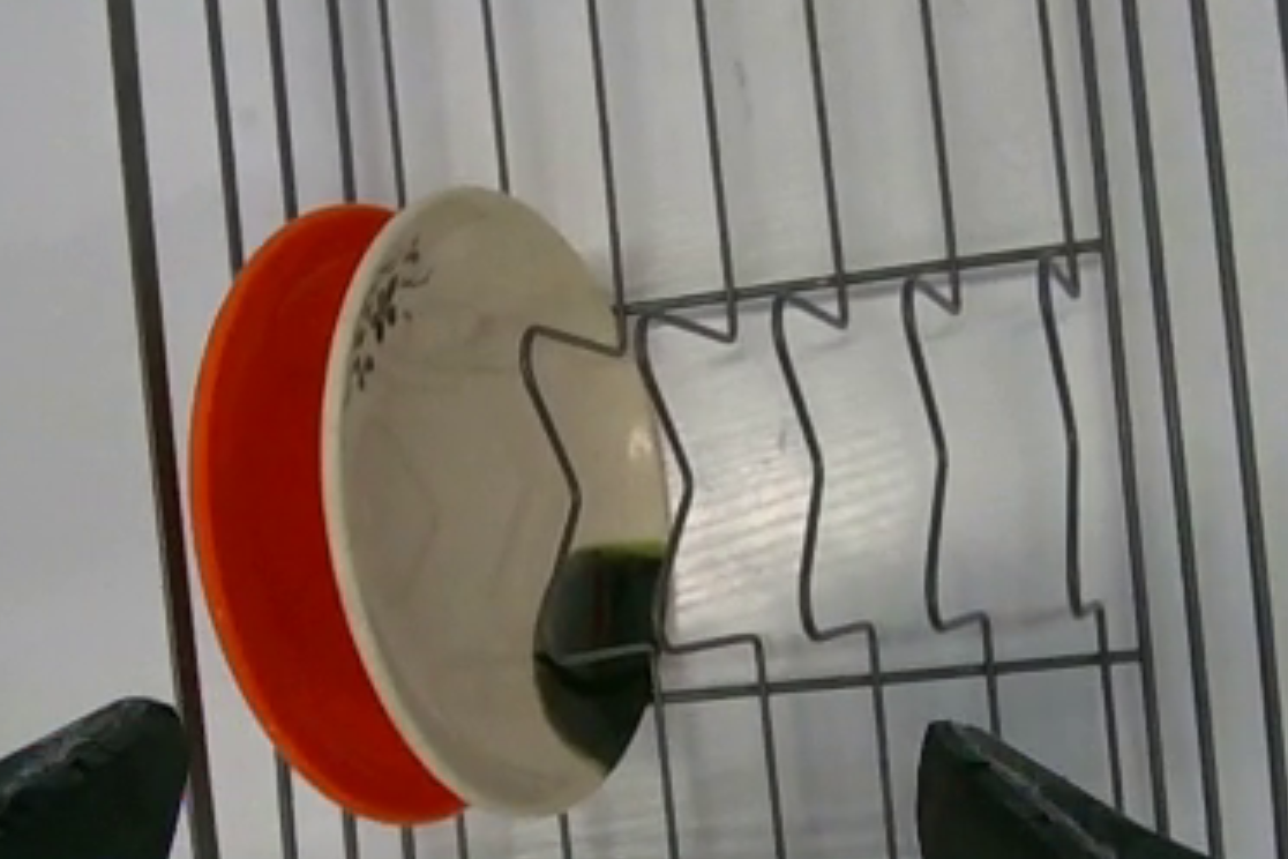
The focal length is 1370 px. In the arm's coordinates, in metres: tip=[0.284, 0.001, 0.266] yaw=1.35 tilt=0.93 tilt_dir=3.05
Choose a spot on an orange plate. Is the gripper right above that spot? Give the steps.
Orange plate: pixel (254, 476)
Spot straight below the gripper: (720, 679)
Gap right in the image ≈ -0.086 m
Gap up in the image ≈ 0.044 m
Image right, in the arm's axes = (cos(yaw), sin(yaw)) = (cos(1.35), sin(1.35)) = (0.219, 0.976)
Image up, in the arm's axes = (-sin(yaw), cos(yaw)) = (-0.976, 0.219)
Move = gap right · image right + gap up · image up = -0.086 · (0.219, 0.976) + 0.044 · (-0.976, 0.219) = (-0.062, -0.074) m
Goal = tip + move = (0.284, 0.001) + (-0.062, -0.074) = (0.222, -0.073) m
Distance to move = √((-0.062)² + (-0.074)²) = 0.097 m
Lined up (within 0.02 m)? 0.097 ≥ 0.02, so no
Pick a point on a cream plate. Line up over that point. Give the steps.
Cream plate: pixel (476, 628)
Spot straight below the gripper: (720, 679)
Gap right in the image ≈ -0.049 m
Gap up in the image ≈ 0.014 m
Image right, in the arm's axes = (cos(yaw), sin(yaw)) = (cos(1.35), sin(1.35)) = (0.219, 0.976)
Image up, in the arm's axes = (-sin(yaw), cos(yaw)) = (-0.976, 0.219)
Move = gap right · image right + gap up · image up = -0.049 · (0.219, 0.976) + 0.014 · (-0.976, 0.219) = (-0.024, -0.045) m
Goal = tip + move = (0.284, 0.001) + (-0.024, -0.045) = (0.260, -0.044) m
Distance to move = √((-0.024)² + (-0.045)²) = 0.051 m
Already lined up (within 0.02 m)? 0.051 ≥ 0.02, so no
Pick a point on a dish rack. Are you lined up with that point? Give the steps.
Dish rack: pixel (898, 60)
Spot straight below the gripper: (720, 679)
Gap right in the image ≈ 0.050 m
Gap up in the image ≈ 0.177 m
Image right, in the arm's axes = (cos(yaw), sin(yaw)) = (cos(1.35), sin(1.35)) = (0.219, 0.976)
Image up, in the arm's axes = (-sin(yaw), cos(yaw)) = (-0.976, 0.219)
Move = gap right · image right + gap up · image up = 0.050 · (0.219, 0.976) + 0.177 · (-0.976, 0.219) = (-0.162, 0.088) m
Goal = tip + move = (0.284, 0.001) + (-0.162, 0.088) = (0.122, 0.089) m
Distance to move = √((-0.162)² + 0.088²) = 0.184 m
Lined up (within 0.02 m)? 0.184 ≥ 0.02, so no
